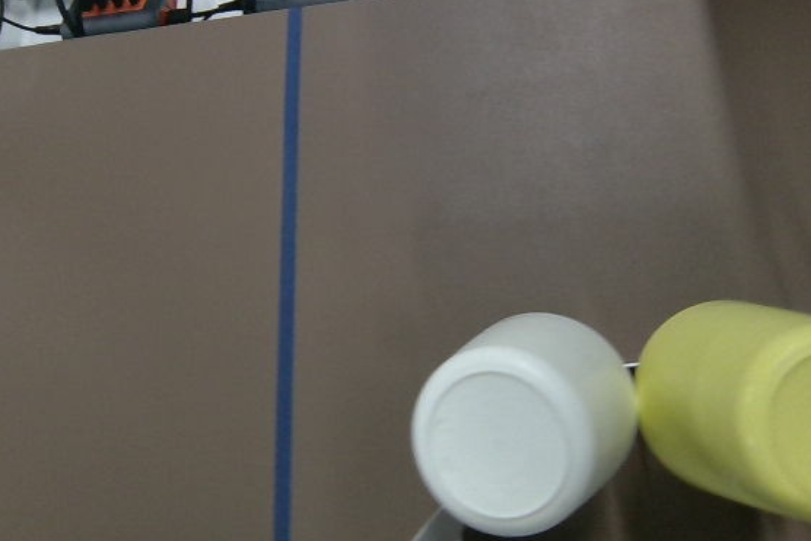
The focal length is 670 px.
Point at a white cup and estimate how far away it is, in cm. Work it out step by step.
Position in the image: (522, 423)
Endpoints: (462, 349), (587, 499)
Size in the image = √((587 - 462)² + (499 - 349)²) = 195 px
True size ≈ 5.7 cm
Distance from the camera = focal length · true size / size in the image = 670 · 5.7 / 195 = 19.6 cm
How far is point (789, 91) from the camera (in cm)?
36.7
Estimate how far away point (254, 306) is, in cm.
40.1
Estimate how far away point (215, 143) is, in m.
0.433
